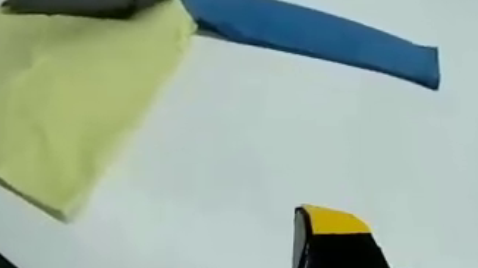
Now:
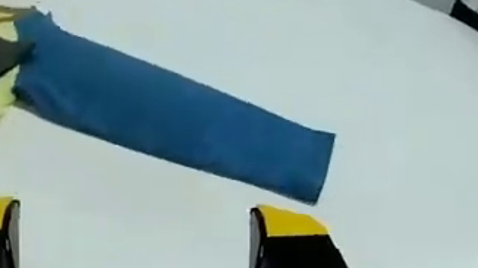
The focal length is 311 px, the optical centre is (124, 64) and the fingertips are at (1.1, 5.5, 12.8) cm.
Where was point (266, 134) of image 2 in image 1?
[394, 47]
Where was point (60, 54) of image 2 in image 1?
out of view
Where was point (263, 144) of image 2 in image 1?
[394, 52]
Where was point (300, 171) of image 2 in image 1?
[421, 69]
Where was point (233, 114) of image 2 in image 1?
[371, 36]
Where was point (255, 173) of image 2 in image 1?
[395, 69]
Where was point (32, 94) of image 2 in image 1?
[213, 23]
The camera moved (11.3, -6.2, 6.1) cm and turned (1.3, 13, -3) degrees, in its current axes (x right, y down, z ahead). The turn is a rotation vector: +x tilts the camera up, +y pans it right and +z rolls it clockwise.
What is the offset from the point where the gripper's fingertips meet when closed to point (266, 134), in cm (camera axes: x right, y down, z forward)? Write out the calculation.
Match in image 1: (394, 47)
Lens distortion: too large to triangulate
Depth by eye ~ 25.1 cm
Right of the camera ~ 12.6 cm
Down from the camera ~ 6.2 cm
From the fingertips = (right, down, depth) - fingertips = (12.6, 6.2, 25.1) - (1.1, 5.5, 12.8) = (11.5, 0.7, 12.3) cm
Is that point where the fingertips would close? no
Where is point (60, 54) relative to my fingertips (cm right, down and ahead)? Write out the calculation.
Match in image 1: out of view, so can't triangulate
Depth by eye ~ 35.8 cm
Right of the camera = (x - centre x) * depth / focal length = (60 - 124) * 35.8 / 311 = -7.4 cm
Down from the camera = (y - centre y) * depth / focal length = (54 - 64) * 35.8 / 311 = -1.2 cm
From the fingertips = (right, down, depth) - fingertips = (-7.4, -1.2, 35.8) - (1.1, 5.5, 12.8) = (-8.5, -6.7, 23.0) cm
Is that point where the fingertips would close? no
